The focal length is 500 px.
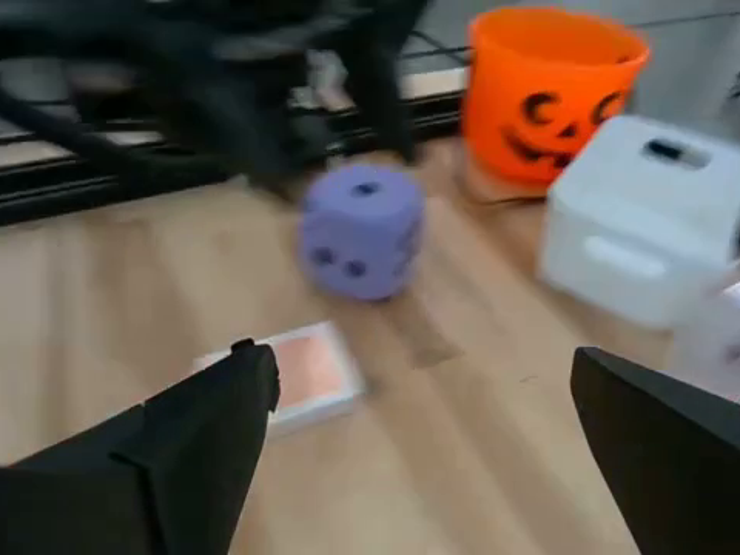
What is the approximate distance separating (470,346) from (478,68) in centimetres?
28.2

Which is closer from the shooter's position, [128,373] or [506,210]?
[128,373]

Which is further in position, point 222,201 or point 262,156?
point 222,201

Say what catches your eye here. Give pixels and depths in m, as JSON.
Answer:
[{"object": "purple die", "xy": [364, 232], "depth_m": 0.357}, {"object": "pink-backed card", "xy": [309, 375], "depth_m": 0.330}]

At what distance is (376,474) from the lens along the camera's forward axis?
0.30 metres

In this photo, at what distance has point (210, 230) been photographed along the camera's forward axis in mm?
462

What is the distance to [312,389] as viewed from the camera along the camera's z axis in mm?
322

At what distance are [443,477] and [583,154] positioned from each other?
29.7cm

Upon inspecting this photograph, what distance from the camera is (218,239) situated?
1.487 ft

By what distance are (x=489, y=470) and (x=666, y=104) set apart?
2907mm

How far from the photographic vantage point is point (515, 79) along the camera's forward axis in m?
0.46

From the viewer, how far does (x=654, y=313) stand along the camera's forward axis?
1.258 feet

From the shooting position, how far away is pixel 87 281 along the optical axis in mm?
409

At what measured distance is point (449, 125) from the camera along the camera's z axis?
24.02 inches

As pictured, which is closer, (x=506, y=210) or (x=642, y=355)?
(x=642, y=355)

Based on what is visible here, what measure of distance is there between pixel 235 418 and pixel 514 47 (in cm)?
55.7

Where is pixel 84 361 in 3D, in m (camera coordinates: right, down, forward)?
(-0.200, 0.059, 0.352)

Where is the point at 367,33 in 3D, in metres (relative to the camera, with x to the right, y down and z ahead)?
(-0.001, -0.114, 0.234)
